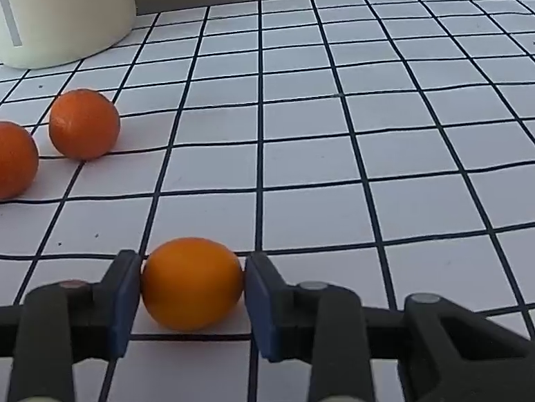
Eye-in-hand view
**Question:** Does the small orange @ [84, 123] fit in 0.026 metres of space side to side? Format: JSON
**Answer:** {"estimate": false}

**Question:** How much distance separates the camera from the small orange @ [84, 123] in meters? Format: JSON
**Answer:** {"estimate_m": 0.258}

